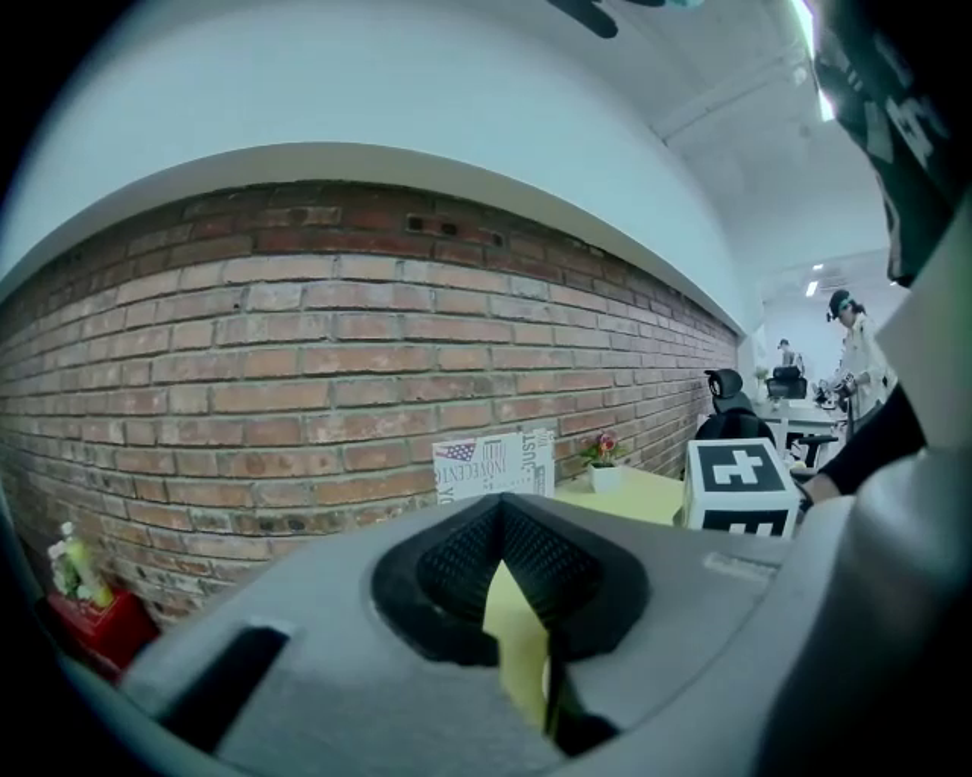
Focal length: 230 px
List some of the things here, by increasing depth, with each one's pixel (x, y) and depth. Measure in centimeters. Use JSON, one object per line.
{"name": "white printed sign", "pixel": [521, 462], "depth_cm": 45.2}
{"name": "potted flower", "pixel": [602, 454], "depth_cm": 49.2}

